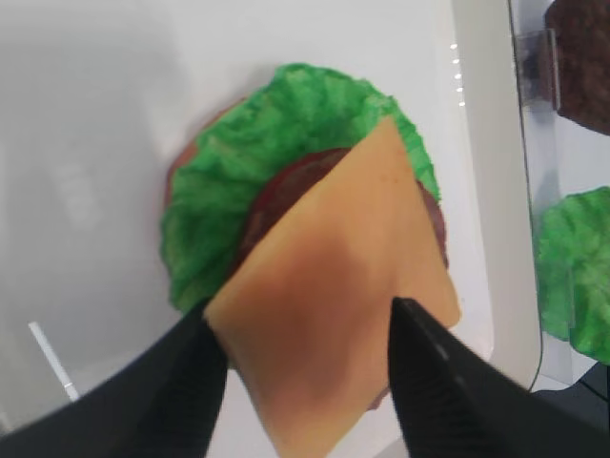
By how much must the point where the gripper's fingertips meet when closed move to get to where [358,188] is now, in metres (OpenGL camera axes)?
(0.013, 0.033, -0.002)

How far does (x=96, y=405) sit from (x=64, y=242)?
0.087 meters

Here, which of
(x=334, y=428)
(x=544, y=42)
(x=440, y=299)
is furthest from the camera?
(x=544, y=42)

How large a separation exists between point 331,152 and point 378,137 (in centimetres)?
2.3

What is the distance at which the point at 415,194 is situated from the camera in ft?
0.449

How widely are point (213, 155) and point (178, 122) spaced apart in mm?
30

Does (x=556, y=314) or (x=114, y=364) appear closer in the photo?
(x=114, y=364)

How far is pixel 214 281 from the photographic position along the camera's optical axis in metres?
0.139

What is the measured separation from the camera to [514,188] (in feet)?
0.775

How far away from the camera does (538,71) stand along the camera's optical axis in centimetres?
24.9

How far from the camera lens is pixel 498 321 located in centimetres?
26.6

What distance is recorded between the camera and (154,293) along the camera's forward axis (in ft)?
0.527

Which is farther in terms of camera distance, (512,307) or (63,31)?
(512,307)

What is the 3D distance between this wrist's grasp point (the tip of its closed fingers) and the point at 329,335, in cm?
0.7

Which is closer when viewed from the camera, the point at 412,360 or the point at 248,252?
the point at 412,360

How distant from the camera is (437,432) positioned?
0.084 metres

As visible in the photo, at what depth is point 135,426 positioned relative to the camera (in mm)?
65

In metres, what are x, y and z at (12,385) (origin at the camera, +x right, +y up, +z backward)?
(-0.087, -0.053, -0.140)

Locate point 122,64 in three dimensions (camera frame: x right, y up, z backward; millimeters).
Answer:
(-57, 45, -147)

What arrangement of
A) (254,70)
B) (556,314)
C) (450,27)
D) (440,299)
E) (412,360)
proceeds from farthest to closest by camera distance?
(556,314) → (450,27) → (254,70) → (440,299) → (412,360)

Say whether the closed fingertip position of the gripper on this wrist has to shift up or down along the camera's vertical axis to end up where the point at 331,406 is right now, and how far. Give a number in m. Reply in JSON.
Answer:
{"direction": "down", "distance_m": 0.025}

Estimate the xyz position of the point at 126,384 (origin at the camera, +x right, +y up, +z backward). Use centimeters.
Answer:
(-3.0, -2.9, -7.7)

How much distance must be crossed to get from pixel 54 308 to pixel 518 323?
230 millimetres

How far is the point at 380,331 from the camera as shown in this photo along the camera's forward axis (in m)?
0.132

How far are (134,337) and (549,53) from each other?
0.238 m

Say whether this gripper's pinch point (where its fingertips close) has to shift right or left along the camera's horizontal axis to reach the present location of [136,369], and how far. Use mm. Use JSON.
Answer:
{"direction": "left", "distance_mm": 31}

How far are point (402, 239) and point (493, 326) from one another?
0.165 metres
